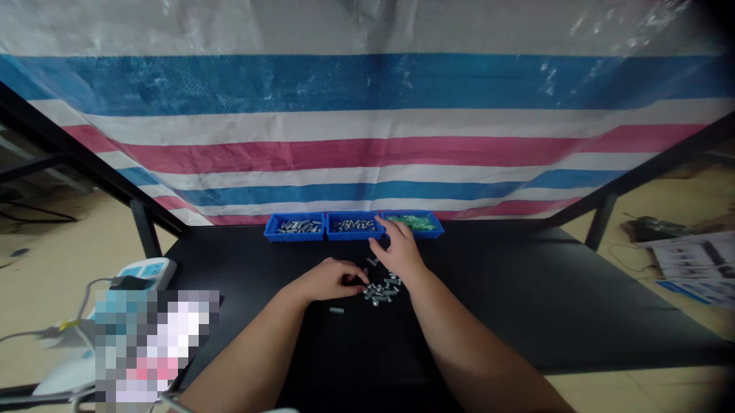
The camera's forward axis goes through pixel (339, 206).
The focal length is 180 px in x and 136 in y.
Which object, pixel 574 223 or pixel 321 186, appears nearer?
pixel 321 186

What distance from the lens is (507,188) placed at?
446 millimetres

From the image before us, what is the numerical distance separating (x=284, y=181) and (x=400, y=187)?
0.268 metres

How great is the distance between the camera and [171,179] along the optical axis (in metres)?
0.364

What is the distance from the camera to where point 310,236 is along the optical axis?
18.45 inches

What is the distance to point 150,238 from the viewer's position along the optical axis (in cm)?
43.6

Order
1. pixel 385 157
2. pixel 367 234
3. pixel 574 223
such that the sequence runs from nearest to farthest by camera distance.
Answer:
pixel 385 157 → pixel 367 234 → pixel 574 223

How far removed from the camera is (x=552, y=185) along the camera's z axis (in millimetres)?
519

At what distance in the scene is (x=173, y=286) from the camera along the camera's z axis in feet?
1.261

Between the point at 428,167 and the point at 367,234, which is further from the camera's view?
the point at 367,234

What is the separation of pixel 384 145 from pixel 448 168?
0.164 meters

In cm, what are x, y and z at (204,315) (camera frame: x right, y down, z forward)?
(-27.3, 29.3, 36.3)

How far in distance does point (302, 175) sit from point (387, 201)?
244 millimetres

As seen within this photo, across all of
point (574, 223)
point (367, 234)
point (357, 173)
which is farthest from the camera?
point (574, 223)

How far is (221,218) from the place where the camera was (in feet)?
1.692

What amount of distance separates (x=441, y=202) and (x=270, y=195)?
0.442 m

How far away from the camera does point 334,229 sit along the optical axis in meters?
0.498

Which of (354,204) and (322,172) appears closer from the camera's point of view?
(322,172)

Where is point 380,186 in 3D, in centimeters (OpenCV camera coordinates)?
(9.5, -6.2, 42.5)

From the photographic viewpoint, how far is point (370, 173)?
15.28 inches

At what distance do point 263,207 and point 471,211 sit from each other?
60.8 cm

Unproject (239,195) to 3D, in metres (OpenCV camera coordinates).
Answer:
(-0.240, -0.032, 0.426)

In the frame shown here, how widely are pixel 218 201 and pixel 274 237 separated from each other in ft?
0.591
